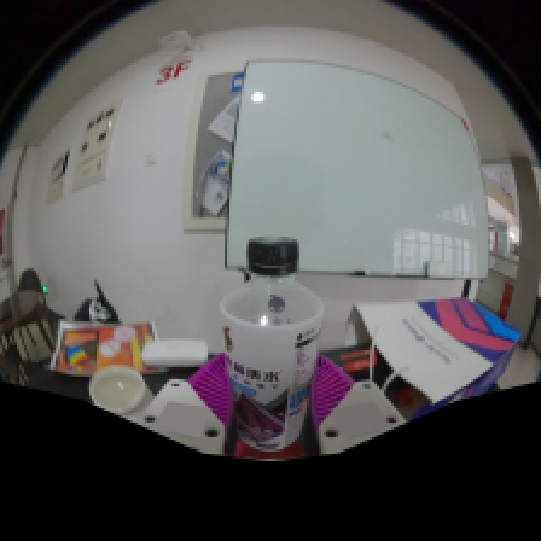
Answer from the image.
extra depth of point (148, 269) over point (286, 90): 23 inches
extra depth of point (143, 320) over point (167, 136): 11 inches
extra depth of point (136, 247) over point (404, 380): 35 inches
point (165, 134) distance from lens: 37 inches
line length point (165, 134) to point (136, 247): 29 inches
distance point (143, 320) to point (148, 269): 15 inches
